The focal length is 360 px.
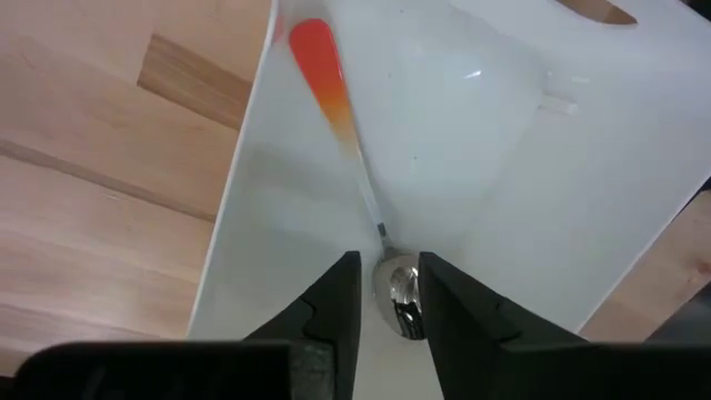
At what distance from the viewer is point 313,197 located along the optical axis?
0.179 metres

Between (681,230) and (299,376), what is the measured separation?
29.8cm

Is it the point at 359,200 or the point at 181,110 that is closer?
the point at 181,110

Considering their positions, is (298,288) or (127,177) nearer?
(127,177)

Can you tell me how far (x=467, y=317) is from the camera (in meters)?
0.070

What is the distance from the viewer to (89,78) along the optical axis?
0.141m

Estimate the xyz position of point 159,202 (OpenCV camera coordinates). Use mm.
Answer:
(-94, 0, 169)

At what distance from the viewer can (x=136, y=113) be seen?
0.149m

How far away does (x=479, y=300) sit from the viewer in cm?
7.3

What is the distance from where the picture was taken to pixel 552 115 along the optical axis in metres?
0.176

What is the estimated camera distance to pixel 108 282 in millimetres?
186

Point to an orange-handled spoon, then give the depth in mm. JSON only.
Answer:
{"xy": [334, 93], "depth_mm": 155}

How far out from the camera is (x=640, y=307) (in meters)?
0.270

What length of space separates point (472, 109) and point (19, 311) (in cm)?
25.1

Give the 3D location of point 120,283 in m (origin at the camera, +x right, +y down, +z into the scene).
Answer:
(-0.125, 0.042, 0.187)

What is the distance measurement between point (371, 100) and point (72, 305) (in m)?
0.188

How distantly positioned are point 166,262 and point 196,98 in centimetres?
8.9
